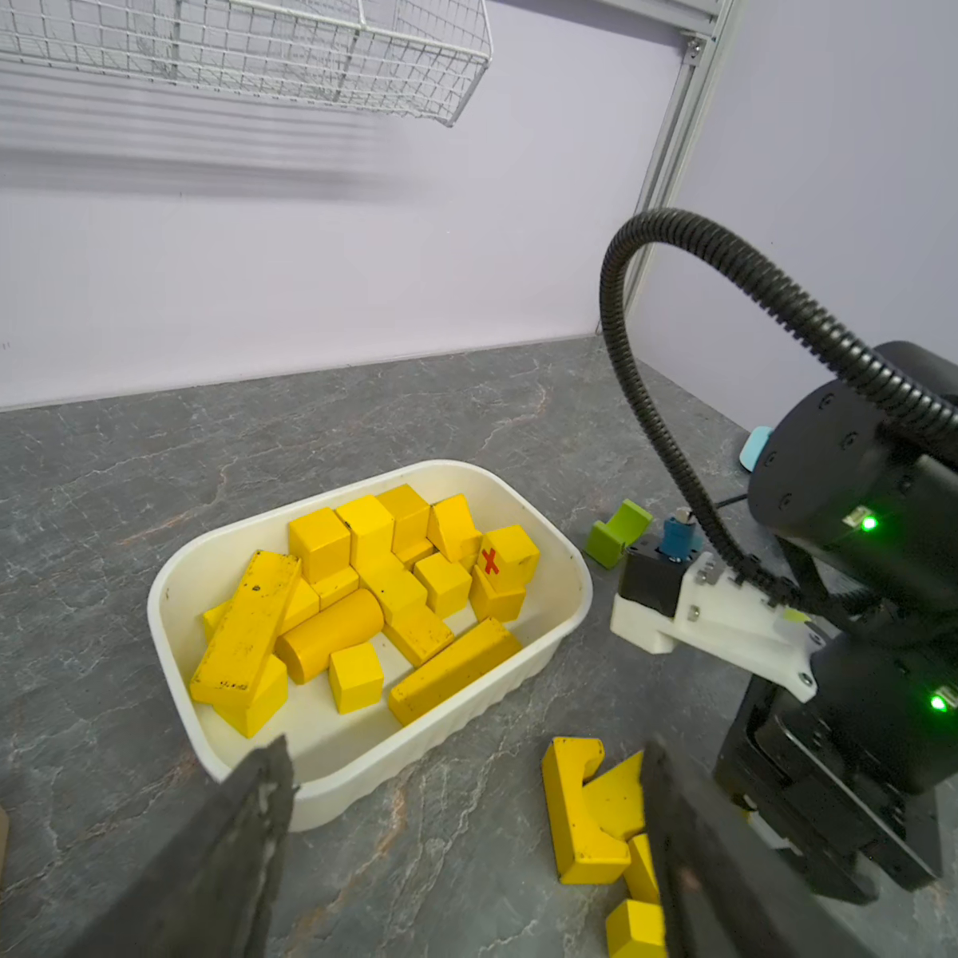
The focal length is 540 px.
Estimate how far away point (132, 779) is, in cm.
27.5
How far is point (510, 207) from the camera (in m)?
0.705
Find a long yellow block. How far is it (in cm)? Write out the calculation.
Pixel: (225, 680)
Opposite edges: (214, 705), (285, 555)
Span in pixels = √((285 - 214)² + (705 - 555)²) = 166 px
Actual span ≈ 8.9 cm
Distance = focal length · actual span / span in pixels = 540 · 8.9 / 166 = 29.0 cm
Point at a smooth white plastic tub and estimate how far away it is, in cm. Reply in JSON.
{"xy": [326, 753], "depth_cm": 29.9}
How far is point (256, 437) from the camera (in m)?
0.509
